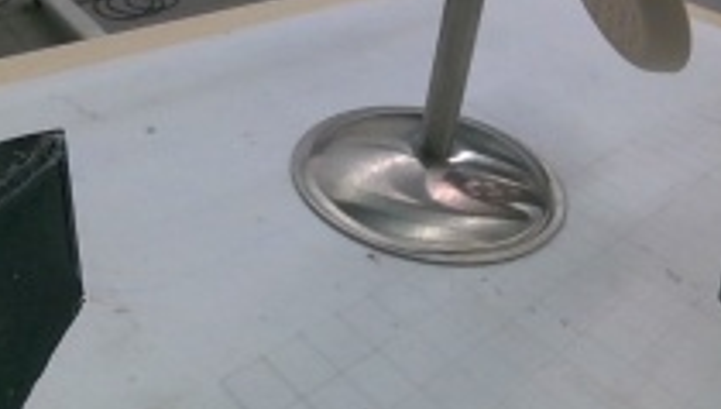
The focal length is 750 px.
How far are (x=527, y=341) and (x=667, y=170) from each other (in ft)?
0.650

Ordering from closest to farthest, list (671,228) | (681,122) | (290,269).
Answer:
(290,269)
(671,228)
(681,122)

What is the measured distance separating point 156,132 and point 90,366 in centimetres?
17.2

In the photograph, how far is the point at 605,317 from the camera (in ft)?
1.111

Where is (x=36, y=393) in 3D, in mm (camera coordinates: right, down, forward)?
(-113, 65, 260)

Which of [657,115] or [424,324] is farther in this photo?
[657,115]

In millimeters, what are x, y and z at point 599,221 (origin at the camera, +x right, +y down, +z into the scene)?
(125, 8, 401)

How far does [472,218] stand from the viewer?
0.376 metres

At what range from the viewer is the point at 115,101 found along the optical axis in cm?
43.6

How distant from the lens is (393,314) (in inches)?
12.64

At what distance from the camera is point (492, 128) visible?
449 mm

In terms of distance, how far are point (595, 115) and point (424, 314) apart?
0.825 feet

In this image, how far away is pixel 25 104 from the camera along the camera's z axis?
419 mm

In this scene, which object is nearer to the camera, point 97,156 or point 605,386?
point 605,386

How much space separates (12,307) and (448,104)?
1.067ft

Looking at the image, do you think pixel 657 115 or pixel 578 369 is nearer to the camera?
pixel 578 369

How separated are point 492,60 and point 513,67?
17 millimetres

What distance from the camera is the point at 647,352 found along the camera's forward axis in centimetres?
32.5

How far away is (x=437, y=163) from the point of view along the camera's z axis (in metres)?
0.405

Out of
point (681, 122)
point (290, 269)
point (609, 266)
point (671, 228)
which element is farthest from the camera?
point (681, 122)

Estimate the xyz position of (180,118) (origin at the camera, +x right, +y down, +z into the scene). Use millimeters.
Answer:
(-106, -51, 429)

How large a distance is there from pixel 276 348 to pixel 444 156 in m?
0.156

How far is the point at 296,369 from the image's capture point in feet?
0.948
